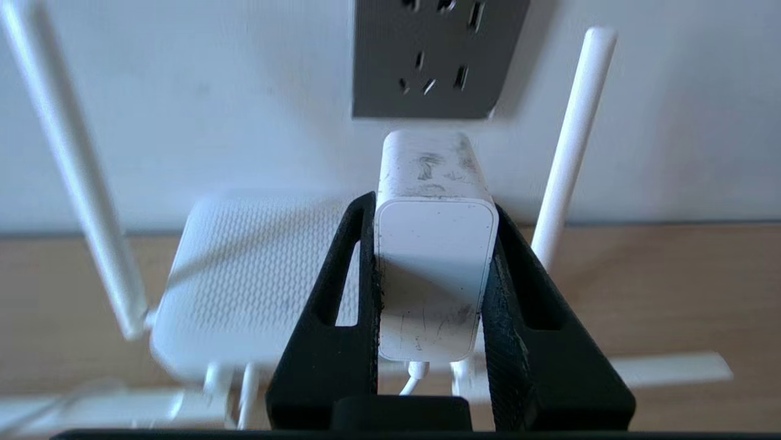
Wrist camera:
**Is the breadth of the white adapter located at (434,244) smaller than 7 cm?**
yes

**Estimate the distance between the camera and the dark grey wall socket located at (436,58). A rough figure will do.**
22 cm

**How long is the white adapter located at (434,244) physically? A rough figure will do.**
7 cm

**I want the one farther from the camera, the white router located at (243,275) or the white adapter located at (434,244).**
the white router

